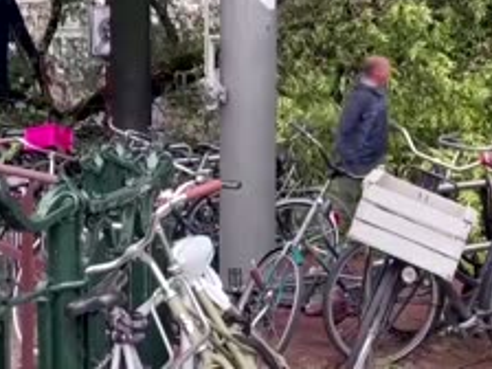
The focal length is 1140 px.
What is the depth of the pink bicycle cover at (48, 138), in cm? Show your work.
Endpoints: (22, 133), (74, 139)
Actual span ≈ 41.0 cm
Span in the image = √((74 - 22)² + (139 - 133)²) = 52 px
Depth = focal length · actual span / span in the image = 1140 · 41.0 / 52 = 898.8 cm
